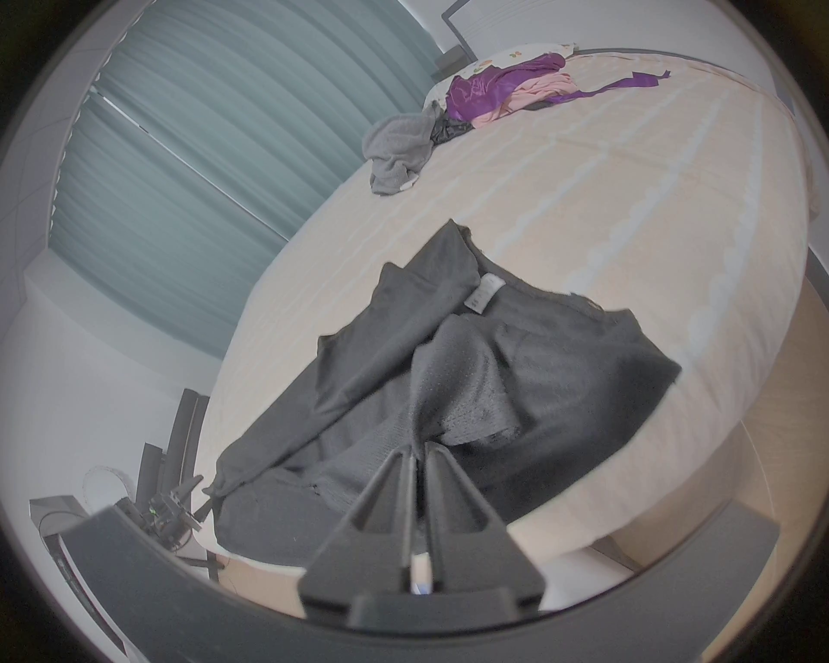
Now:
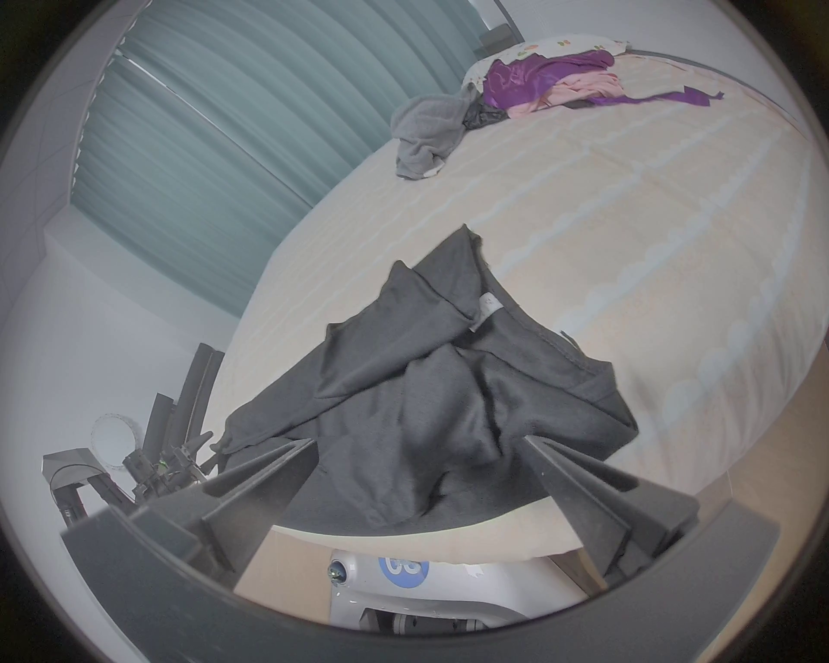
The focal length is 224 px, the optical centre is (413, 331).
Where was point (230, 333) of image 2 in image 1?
[215, 374]
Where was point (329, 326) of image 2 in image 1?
[321, 339]
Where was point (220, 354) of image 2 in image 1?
[206, 398]
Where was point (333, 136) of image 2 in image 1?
[305, 168]
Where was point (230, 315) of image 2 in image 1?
[213, 358]
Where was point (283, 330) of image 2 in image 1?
[270, 358]
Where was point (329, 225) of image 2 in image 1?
[308, 252]
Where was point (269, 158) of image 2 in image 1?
[244, 194]
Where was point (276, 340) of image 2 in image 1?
[263, 369]
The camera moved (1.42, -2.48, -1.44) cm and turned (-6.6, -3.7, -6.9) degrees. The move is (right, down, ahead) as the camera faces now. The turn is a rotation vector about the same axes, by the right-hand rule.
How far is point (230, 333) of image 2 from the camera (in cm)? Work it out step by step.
Same point in image 1: (215, 374)
Lens distortion: too large to triangulate
Depth ≈ 206.7 cm
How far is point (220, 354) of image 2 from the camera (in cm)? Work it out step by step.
Same point in image 1: (206, 398)
Lens distortion: too large to triangulate
Depth ≈ 187.6 cm
